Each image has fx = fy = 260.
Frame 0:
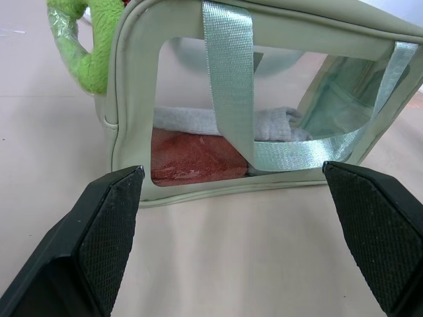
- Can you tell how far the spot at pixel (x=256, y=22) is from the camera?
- About 136 millimeters from the camera.
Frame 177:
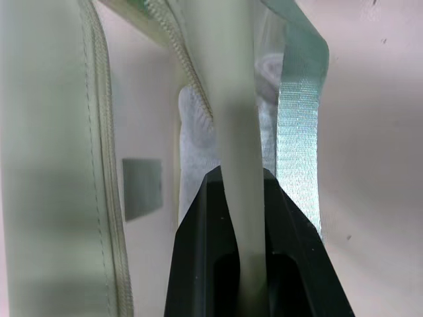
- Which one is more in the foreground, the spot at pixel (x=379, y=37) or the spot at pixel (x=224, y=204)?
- The spot at pixel (x=224, y=204), it seems.
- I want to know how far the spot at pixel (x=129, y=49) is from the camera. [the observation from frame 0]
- I'd estimate 126 millimeters.
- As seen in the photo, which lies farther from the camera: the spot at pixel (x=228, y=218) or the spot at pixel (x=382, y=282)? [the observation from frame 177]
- The spot at pixel (x=382, y=282).
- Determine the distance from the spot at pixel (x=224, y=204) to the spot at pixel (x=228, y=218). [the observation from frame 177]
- Looks like 4 millimeters.
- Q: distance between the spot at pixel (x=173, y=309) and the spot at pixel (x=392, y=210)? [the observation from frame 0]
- Around 131 millimeters, point to point.
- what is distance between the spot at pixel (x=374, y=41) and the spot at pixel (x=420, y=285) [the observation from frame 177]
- That's roughly 180 millimeters.
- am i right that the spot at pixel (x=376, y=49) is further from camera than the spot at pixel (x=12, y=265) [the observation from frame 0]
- yes
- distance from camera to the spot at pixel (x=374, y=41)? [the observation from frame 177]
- Approximately 189 millimeters.
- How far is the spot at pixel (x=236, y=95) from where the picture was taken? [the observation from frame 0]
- I'd estimate 153 millimeters.
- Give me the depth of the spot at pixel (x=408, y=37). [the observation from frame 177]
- Depth: 184 millimeters.
